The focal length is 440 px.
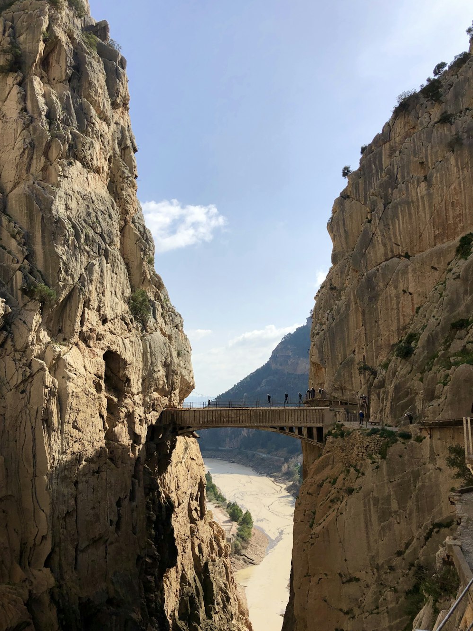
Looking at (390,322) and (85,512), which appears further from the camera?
(390,322)

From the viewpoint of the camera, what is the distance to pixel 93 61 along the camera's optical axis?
30037mm

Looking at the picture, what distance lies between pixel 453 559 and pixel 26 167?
2589cm

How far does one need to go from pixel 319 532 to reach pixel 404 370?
34.6ft

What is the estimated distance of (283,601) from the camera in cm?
4548

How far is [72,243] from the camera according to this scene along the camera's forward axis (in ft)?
79.7

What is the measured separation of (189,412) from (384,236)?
1949cm

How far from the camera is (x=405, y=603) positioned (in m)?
16.7

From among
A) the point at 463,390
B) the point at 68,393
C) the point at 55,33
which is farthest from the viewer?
the point at 55,33

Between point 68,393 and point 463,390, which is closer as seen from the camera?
point 463,390

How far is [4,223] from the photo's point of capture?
2279cm

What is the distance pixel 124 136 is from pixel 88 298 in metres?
15.4

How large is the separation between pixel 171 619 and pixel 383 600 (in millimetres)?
16037

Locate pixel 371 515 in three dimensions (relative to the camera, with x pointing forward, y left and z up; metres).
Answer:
(19.00, -5.84, -8.64)

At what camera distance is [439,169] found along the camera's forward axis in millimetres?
30231

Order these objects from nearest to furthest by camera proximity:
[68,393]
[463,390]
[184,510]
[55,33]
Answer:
[463,390] < [68,393] < [55,33] < [184,510]

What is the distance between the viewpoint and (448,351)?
22.4m

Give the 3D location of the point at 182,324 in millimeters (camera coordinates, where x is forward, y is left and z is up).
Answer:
(38219, 4692, -766)

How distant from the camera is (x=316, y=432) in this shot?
26.6 metres

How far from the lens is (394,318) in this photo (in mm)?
30517

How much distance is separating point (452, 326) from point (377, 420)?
26.8 feet

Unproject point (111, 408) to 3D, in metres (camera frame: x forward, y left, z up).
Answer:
(26.22, 7.47, -5.57)
